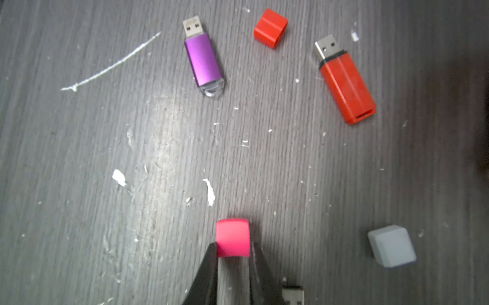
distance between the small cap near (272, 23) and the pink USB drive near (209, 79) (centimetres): 5.2
